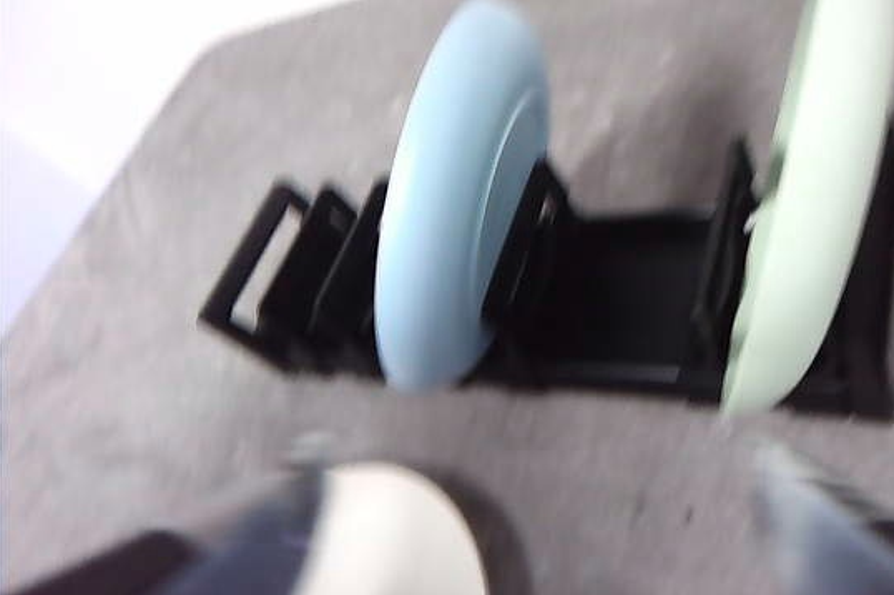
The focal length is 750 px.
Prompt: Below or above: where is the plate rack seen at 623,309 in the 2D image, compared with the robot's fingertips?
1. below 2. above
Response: 2

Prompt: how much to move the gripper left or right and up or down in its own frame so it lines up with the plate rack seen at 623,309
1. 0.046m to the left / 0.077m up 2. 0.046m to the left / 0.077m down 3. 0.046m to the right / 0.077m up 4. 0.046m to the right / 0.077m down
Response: 4

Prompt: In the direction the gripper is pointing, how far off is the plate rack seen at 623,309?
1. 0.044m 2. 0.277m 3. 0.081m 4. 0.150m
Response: 2

